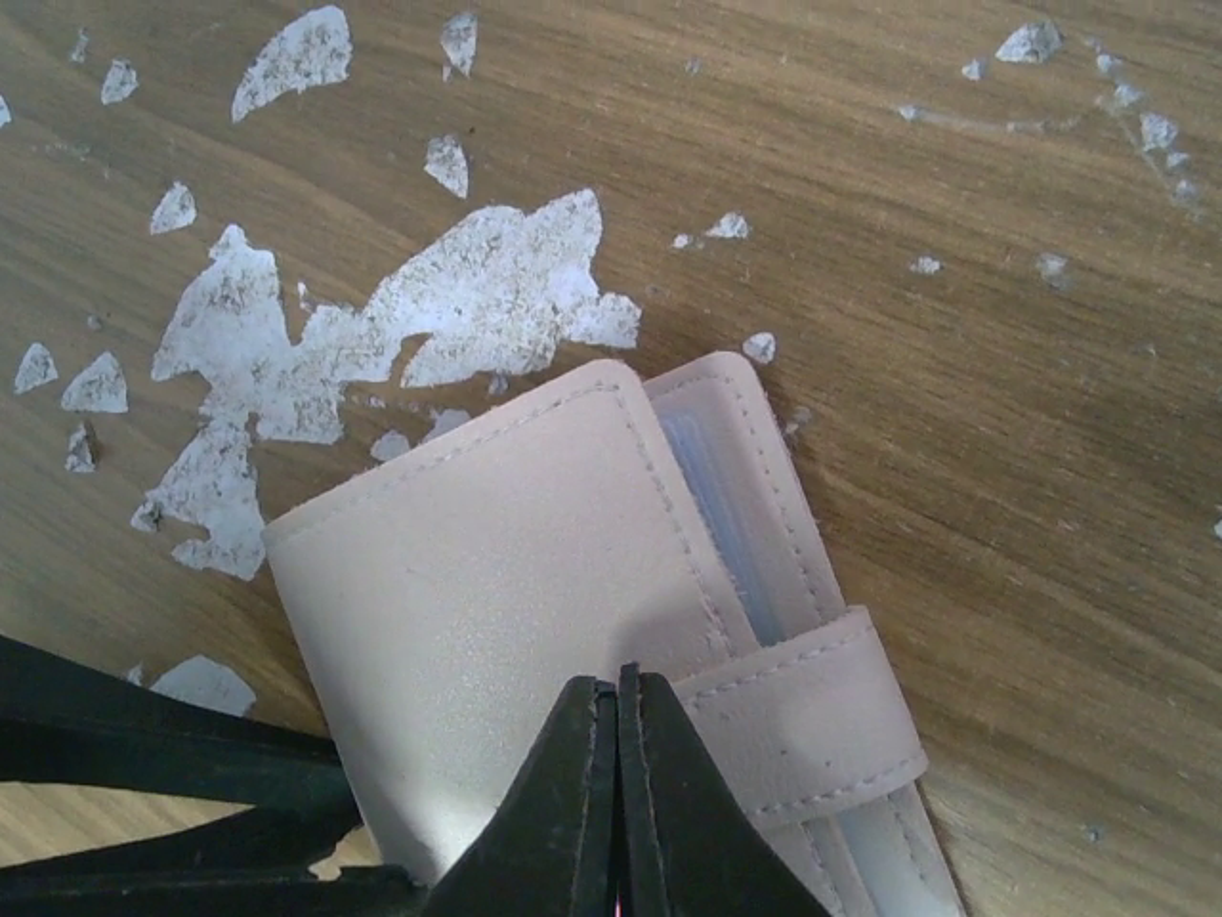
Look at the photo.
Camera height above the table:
11.1 cm
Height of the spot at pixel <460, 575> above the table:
1.8 cm
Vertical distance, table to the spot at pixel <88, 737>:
3.7 cm
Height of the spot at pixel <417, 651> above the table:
1.8 cm
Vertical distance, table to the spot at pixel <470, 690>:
1.8 cm
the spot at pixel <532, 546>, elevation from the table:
1.7 cm
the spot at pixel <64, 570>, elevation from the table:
0.0 cm
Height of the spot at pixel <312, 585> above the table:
1.8 cm
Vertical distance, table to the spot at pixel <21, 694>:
4.1 cm
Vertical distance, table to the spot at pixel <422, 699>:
1.8 cm
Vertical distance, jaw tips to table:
2.1 cm
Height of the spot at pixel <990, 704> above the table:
0.0 cm
